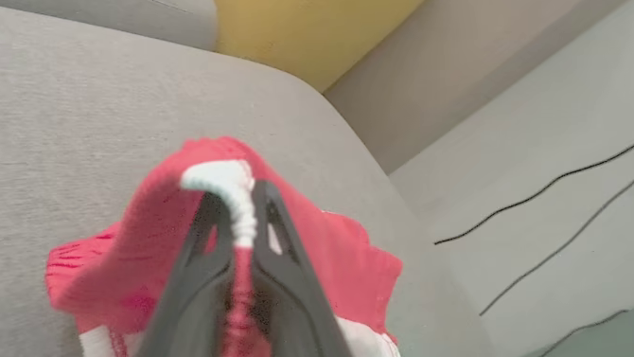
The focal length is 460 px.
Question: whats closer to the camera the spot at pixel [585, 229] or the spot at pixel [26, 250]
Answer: The spot at pixel [26, 250].

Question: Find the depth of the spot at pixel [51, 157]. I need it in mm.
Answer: ~269 mm.

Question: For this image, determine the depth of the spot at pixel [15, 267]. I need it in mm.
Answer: ~211 mm.

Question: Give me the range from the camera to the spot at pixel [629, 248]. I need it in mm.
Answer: ~962 mm.

